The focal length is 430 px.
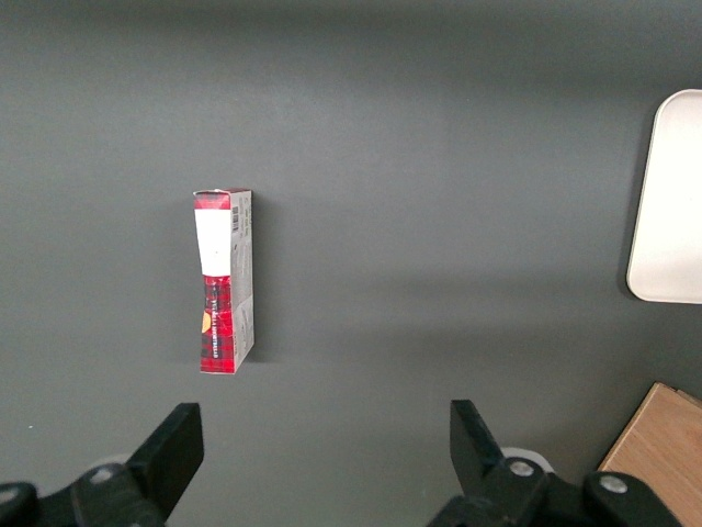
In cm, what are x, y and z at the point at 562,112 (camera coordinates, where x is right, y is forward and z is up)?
(25.2, 51.3, 19.0)

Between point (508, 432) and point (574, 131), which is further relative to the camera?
point (508, 432)

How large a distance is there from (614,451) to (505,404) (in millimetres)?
168

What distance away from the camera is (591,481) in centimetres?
9.3

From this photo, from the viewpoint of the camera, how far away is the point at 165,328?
0.567 meters

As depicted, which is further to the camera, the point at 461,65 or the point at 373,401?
the point at 373,401

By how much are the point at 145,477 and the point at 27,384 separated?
24.83 inches

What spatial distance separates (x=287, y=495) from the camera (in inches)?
24.41

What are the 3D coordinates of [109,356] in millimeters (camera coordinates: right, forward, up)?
(-332, 573, -118)

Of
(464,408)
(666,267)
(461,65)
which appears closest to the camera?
(464,408)

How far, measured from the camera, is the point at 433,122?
1.688ft

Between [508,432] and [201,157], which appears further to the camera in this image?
[508,432]

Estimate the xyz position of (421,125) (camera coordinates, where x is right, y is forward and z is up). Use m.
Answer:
(0.082, 0.515, 0.174)

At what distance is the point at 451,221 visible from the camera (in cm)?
53.9

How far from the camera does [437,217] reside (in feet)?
1.767

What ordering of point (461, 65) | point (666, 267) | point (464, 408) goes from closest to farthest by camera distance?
point (464, 408) → point (461, 65) → point (666, 267)

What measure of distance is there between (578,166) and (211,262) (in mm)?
454

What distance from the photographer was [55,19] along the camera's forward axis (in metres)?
0.488

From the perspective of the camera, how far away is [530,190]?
0.531 meters

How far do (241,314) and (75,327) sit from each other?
24.8 cm

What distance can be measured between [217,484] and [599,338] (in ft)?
1.893

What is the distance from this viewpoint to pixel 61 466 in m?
0.610

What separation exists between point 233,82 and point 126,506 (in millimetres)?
508
